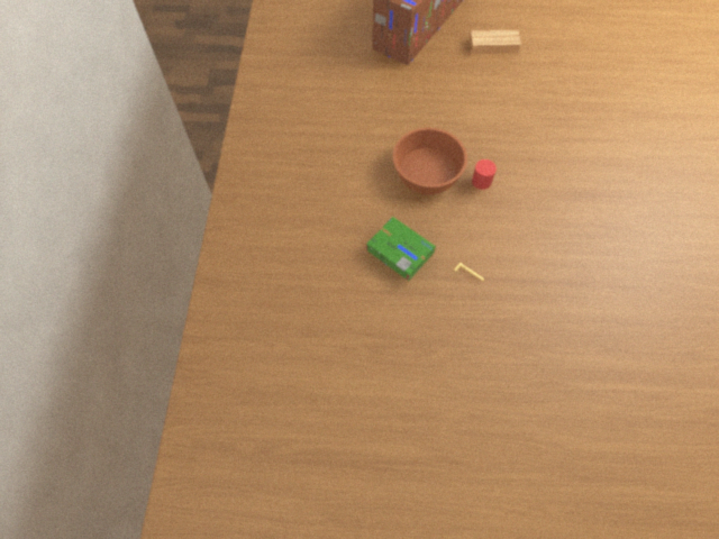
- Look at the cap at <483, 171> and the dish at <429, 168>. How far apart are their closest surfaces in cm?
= 1
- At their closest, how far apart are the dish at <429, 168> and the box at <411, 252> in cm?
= 5
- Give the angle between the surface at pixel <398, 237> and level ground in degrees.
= 0
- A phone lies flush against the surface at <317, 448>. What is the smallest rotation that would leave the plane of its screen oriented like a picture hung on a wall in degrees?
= 90
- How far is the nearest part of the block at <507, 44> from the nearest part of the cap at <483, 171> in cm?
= 22
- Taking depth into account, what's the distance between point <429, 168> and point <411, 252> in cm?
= 14
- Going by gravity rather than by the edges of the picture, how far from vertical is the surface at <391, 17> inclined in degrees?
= 0
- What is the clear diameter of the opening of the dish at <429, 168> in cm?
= 9
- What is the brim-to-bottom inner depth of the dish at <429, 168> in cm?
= 3
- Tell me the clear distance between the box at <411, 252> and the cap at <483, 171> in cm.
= 11
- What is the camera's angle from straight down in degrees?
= 27
